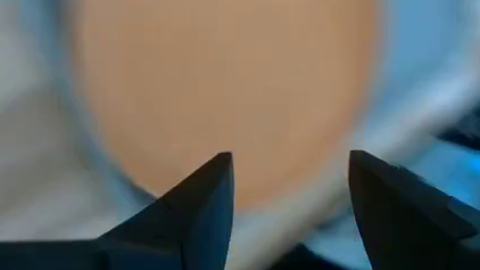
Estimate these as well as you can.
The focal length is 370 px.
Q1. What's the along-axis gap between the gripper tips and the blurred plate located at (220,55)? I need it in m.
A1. 0.169 m

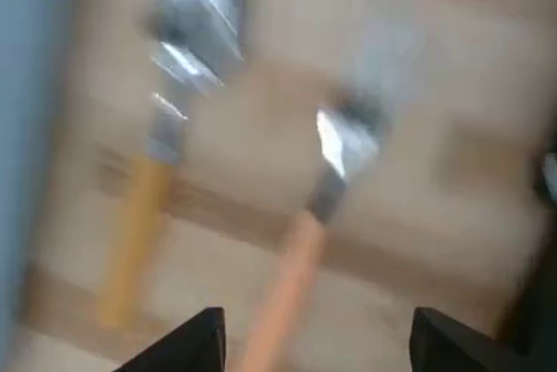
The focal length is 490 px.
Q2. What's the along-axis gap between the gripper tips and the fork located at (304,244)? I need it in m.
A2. 0.133 m

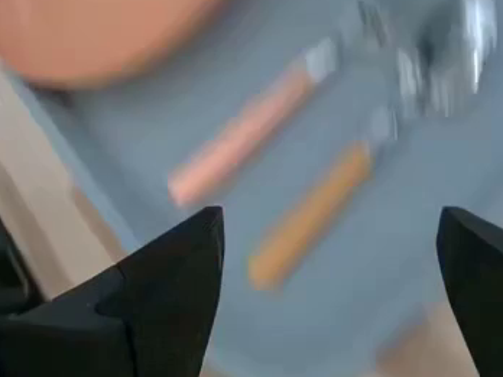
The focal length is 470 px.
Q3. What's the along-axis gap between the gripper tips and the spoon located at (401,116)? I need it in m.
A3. 0.160 m

